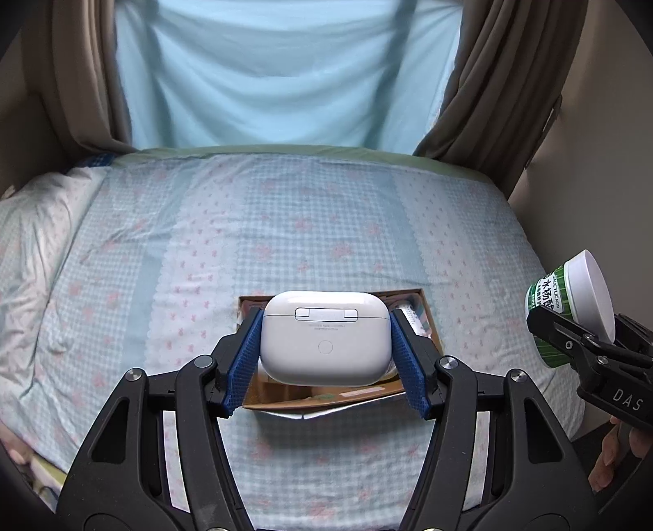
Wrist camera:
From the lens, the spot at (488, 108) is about 0.603 m away.
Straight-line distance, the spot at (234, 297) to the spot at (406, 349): 0.440 m.
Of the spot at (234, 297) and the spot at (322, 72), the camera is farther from the spot at (322, 72).
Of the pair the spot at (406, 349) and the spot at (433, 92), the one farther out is the spot at (433, 92).
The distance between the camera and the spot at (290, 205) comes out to 0.611 m.
